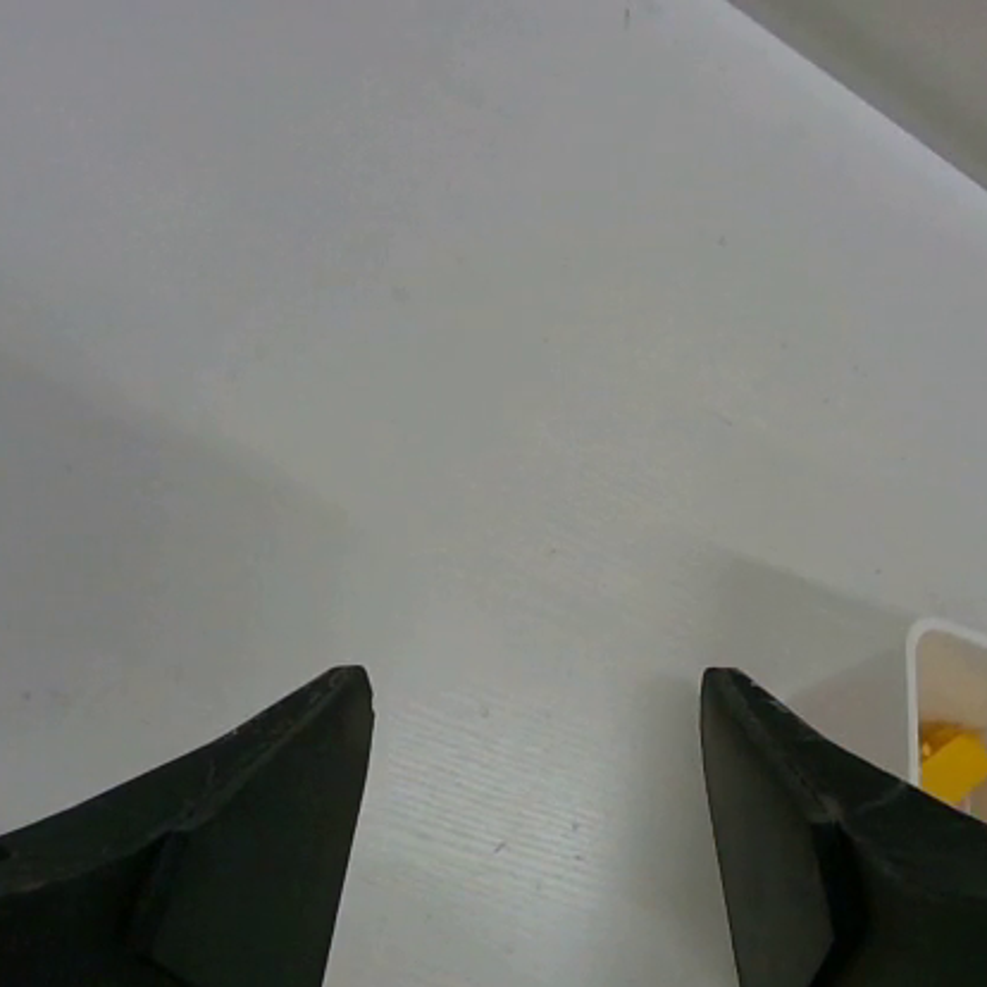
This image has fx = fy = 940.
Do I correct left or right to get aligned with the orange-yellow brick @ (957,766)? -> right
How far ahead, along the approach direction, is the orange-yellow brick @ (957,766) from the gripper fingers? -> 3.5 inches
